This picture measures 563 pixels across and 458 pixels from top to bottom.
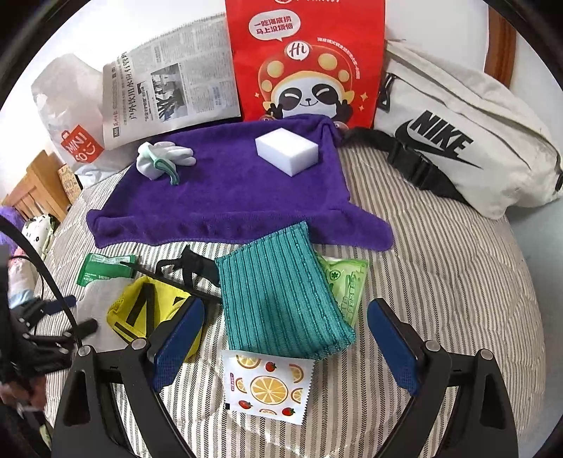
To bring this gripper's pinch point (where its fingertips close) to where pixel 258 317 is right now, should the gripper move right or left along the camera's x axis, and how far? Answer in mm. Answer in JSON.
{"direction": "left", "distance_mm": 21}

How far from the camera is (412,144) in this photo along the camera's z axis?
0.853 feet

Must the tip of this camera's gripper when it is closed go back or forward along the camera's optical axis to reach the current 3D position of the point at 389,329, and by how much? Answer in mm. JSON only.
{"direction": "back", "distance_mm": 46}

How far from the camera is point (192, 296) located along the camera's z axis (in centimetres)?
10.2

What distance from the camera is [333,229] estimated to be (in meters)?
0.203

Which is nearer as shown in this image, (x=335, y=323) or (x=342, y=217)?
(x=335, y=323)

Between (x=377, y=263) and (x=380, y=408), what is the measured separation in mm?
139

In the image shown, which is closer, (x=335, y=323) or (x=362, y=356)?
(x=335, y=323)

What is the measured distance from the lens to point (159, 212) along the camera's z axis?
0.258 metres

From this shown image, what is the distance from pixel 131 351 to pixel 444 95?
399 mm

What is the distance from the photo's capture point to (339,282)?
0.162 metres

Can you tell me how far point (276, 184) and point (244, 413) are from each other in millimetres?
250

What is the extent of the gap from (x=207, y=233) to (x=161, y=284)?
0.073m

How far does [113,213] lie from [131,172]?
3.33 inches

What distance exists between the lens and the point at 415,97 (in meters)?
0.221

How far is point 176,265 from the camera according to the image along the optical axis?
0.212 m

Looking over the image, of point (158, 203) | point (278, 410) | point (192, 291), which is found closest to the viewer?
point (278, 410)

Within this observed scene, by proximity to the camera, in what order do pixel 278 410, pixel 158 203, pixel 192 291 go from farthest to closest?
pixel 158 203 → pixel 192 291 → pixel 278 410

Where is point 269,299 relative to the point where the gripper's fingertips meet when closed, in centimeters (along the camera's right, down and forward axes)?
(-1.4, 0.7, 2.5)

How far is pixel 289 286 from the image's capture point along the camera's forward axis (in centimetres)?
15.5

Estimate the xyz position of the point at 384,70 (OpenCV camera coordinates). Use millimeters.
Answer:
(151, -259, 231)

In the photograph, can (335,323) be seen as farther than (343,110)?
No

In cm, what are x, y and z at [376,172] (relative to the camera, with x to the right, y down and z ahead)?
(13.1, -9.8, 28.4)

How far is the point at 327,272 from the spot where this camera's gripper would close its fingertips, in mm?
53

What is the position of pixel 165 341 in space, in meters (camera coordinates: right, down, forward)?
(-0.048, 0.040, 0.069)

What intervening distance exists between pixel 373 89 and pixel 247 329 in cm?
35.8

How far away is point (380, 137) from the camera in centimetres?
30.5
